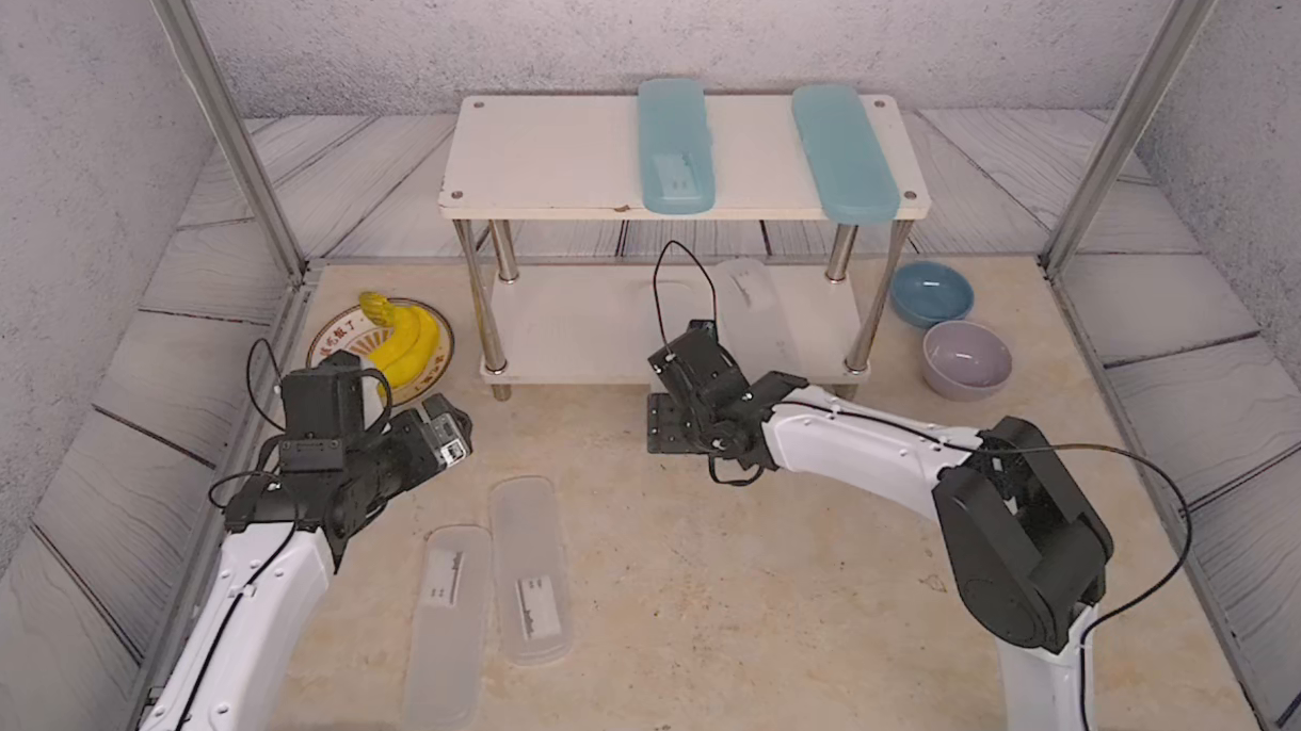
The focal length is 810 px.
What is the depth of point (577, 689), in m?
0.839
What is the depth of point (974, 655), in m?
0.859
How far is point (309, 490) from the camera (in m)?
0.576
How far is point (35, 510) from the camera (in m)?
0.733
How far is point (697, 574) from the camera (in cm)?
91.8
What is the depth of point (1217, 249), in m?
0.941
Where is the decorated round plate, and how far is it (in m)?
(348, 329), 1.145 m
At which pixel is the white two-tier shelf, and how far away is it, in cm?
(568, 278), 112.7 cm
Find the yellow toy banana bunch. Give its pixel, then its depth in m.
(406, 344), 1.065 m
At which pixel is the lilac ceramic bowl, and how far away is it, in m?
(962, 360), 1.081 m
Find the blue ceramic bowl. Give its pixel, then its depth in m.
(926, 294), 1.169 m
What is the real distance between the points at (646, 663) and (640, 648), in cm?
1.7
